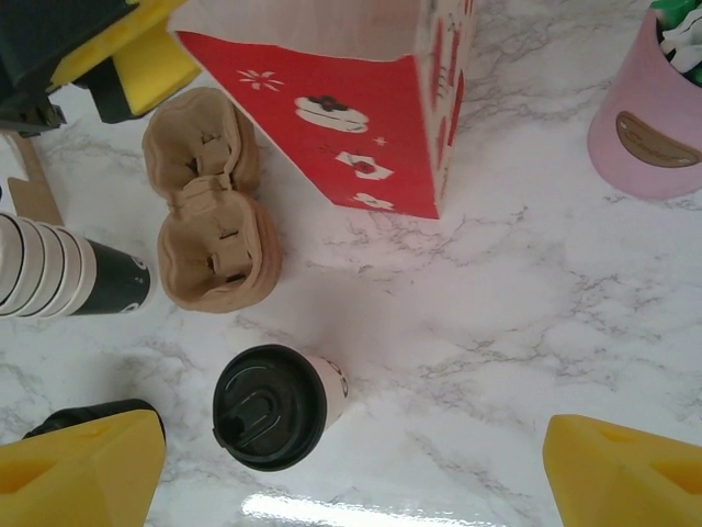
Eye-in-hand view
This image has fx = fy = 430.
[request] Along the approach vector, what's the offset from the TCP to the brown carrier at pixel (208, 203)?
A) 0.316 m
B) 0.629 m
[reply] A
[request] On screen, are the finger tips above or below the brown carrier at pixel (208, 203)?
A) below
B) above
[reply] A
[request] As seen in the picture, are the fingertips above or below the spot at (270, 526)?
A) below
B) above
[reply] B
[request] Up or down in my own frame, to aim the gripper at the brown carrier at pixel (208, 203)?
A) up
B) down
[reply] B
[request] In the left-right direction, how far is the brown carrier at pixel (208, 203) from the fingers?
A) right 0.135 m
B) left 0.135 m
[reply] B
